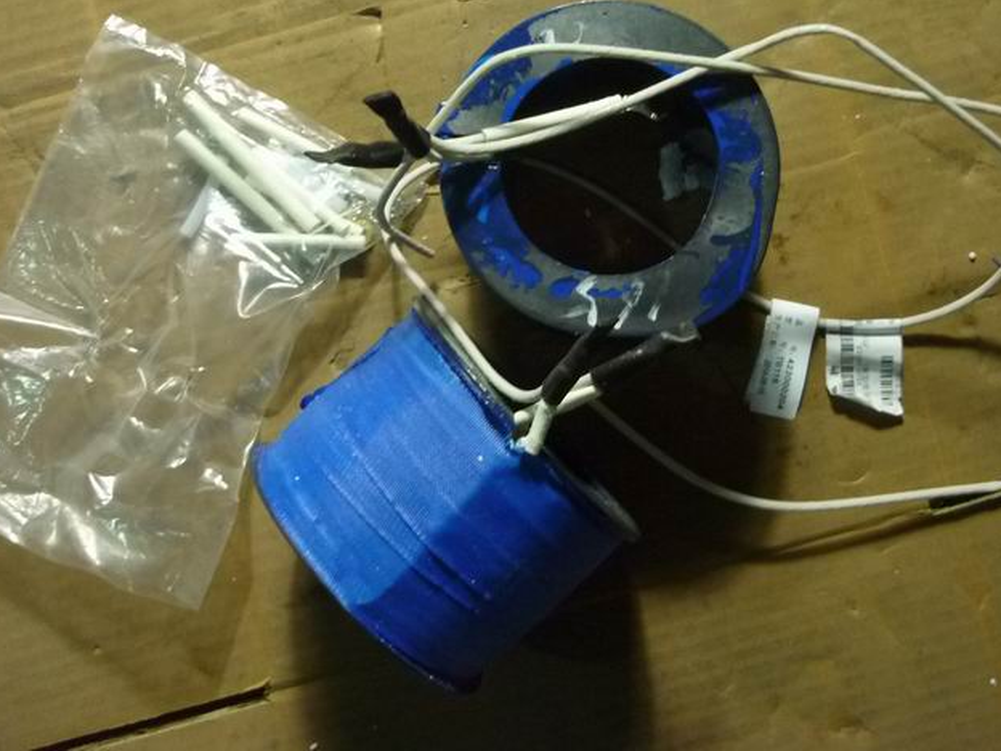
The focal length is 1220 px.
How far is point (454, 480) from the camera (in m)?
0.344
